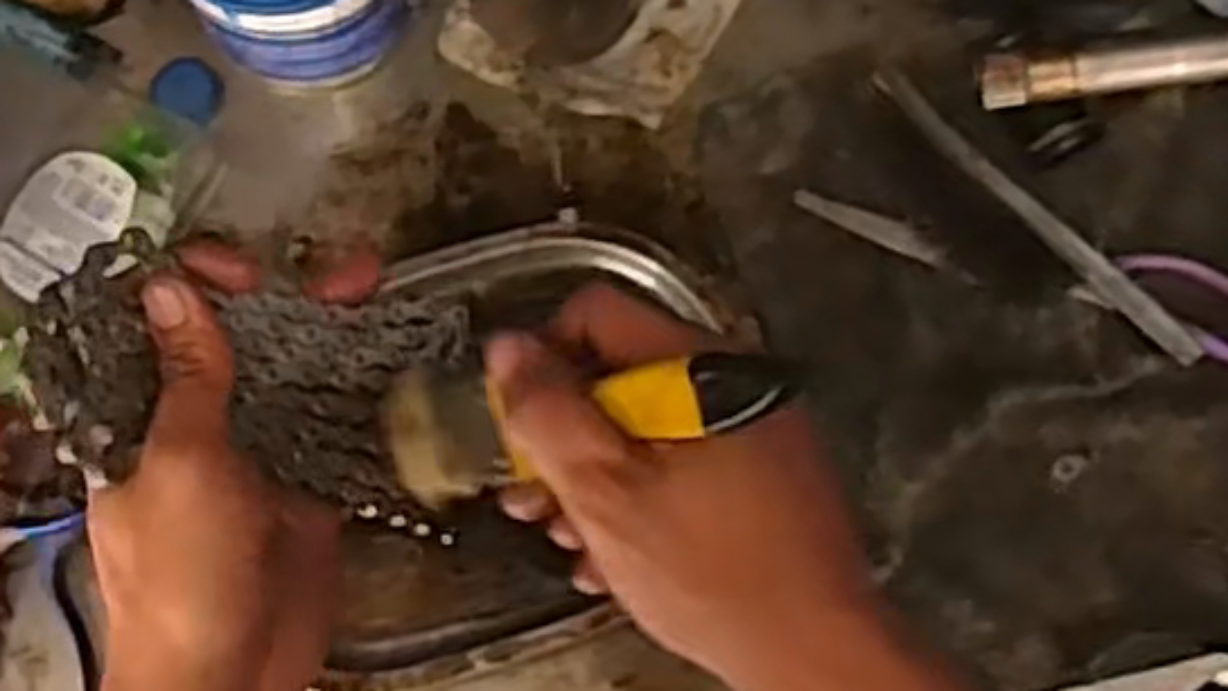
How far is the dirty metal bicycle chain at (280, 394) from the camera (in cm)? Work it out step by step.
Opposite edges: (43, 291), (453, 361)
Physical size ≈ 13.2 cm
Apparent size = √((453 − 43)² + (361 − 291)²) = 416 px
Focal length ≈ 1490 px
Distance from the camera = focal length × physical size / apparent size = 1490 × 13.2 / 416 = 47.3 cm
